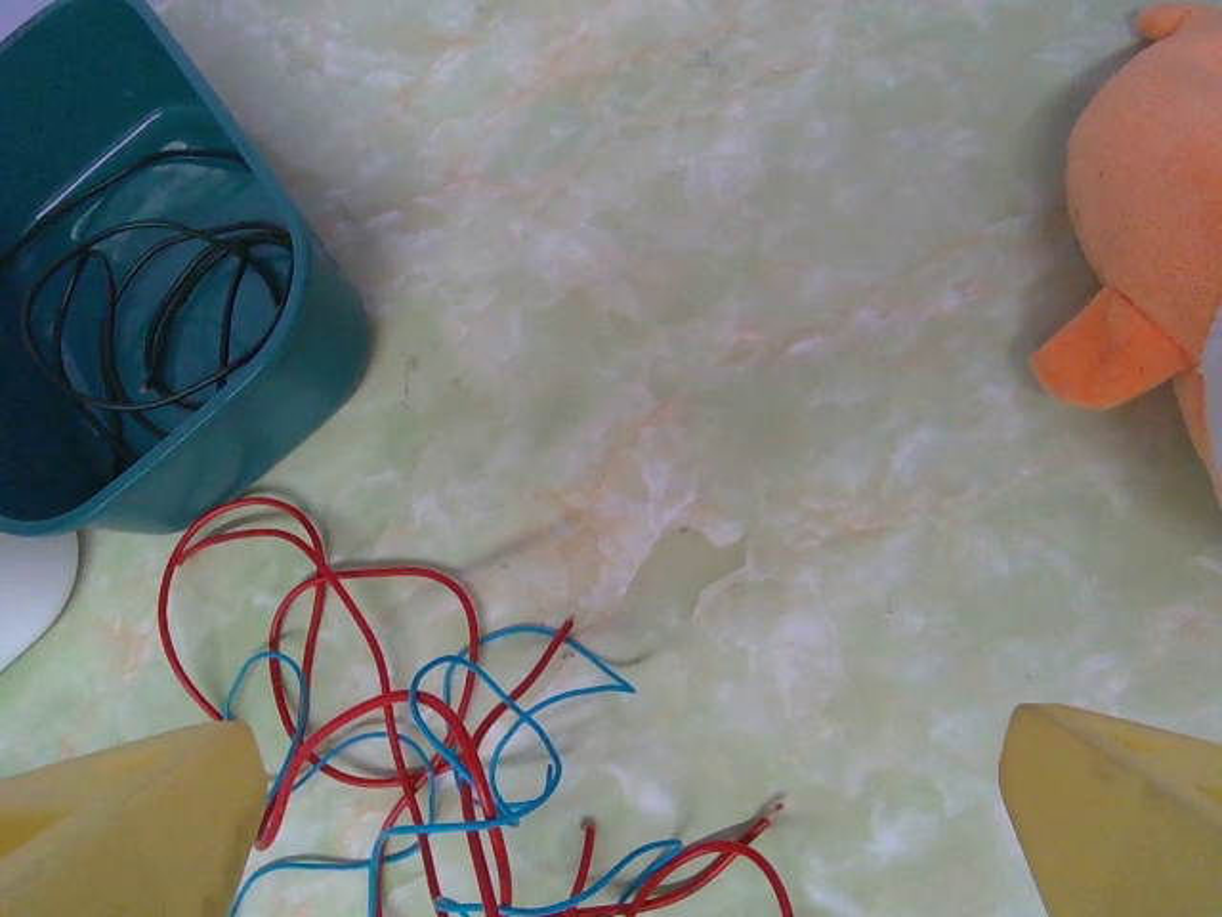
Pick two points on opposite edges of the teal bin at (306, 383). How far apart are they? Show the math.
True size: about 19.4 cm
Edges: (187, 56), (187, 526)
Size in pixels = 526 - 56 = 470 px
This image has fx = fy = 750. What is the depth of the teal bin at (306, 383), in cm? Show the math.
Depth = focal length * true size / size in pixels = 750 * 19.4 / 470 = 31.0 cm
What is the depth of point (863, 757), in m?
0.238
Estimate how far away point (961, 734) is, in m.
0.233
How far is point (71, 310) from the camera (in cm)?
37.2
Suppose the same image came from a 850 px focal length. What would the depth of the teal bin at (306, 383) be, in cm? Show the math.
Depth = focal length * true size / size in pixels = 850 * 19.4 / 470 = 35.1 cm
